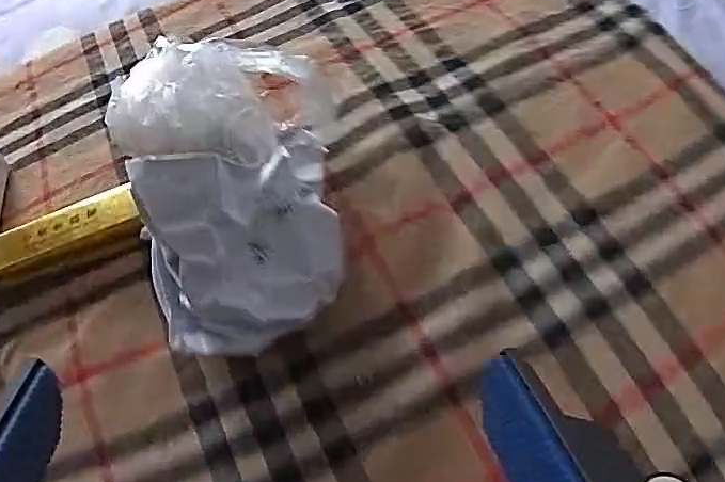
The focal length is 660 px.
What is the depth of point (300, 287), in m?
0.185
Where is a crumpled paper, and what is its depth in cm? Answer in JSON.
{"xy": [245, 257], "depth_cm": 18.0}
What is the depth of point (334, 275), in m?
0.190
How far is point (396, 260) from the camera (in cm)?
20.3
